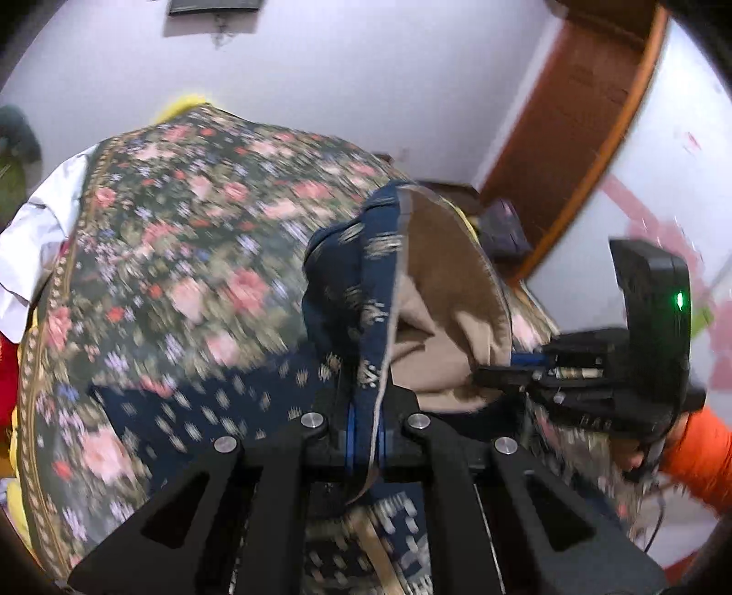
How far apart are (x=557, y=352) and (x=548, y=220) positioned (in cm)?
191.7

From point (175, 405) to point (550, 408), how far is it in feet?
0.98

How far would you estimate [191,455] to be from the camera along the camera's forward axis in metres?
0.18

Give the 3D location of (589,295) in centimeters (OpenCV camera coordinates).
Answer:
(107.0, 0.8, 103.5)

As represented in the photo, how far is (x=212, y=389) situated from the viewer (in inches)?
9.10

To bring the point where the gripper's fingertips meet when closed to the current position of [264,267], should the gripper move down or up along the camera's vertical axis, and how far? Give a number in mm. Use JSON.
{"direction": "up", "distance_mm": 66}

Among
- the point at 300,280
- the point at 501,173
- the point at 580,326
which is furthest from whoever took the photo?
the point at 501,173

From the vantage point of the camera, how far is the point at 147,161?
364 mm

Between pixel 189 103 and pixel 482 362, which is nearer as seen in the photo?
pixel 482 362

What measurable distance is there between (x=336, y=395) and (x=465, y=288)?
0.412 ft

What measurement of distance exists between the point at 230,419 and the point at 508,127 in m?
2.44

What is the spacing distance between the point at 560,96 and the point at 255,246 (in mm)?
2261

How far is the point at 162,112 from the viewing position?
0.81m

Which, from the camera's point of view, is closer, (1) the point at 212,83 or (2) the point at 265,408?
(2) the point at 265,408

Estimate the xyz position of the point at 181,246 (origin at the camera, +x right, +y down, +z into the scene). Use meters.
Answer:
(-0.241, -0.062, 0.307)

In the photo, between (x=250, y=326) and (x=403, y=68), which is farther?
(x=403, y=68)

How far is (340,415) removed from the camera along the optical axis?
0.268 ft

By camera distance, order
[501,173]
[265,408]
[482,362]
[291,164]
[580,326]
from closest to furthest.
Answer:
[482,362] < [265,408] < [291,164] < [580,326] < [501,173]

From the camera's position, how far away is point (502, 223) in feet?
5.07

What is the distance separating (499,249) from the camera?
1.52 metres

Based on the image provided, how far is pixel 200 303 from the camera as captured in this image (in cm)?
26.9

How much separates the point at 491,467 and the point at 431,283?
0.14m

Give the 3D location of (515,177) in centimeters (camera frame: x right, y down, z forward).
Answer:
(114.7, -89.1, 179.7)

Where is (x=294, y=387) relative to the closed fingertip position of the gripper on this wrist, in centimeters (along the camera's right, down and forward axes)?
(-6.6, 5.2, 11.7)

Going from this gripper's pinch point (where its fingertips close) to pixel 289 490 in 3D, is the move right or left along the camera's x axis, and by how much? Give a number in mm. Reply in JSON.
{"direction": "left", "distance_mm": 17}

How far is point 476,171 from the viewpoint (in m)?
2.09

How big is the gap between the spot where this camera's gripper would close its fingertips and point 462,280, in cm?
9.2
